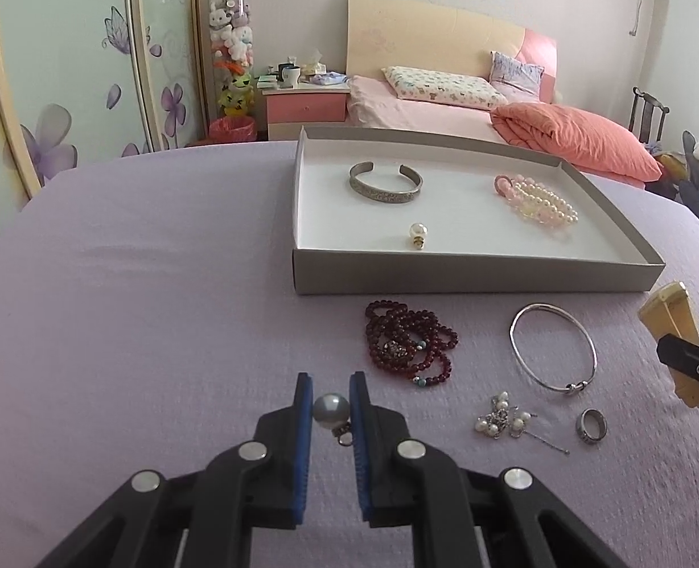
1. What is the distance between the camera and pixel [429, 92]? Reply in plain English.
Roughly 1.575 m from the viewpoint.
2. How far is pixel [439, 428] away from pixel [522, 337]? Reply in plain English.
My estimate is 0.086 m.
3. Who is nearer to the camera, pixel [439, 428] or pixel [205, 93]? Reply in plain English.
Pixel [439, 428] is closer to the camera.
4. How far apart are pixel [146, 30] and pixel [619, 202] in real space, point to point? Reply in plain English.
approx 1.554 m
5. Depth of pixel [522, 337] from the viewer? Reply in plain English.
Roughly 0.199 m from the viewpoint.
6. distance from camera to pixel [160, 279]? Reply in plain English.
0.212 m from the camera.
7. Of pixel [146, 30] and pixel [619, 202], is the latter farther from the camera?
no
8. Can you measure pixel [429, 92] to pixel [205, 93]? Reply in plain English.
1.299 m
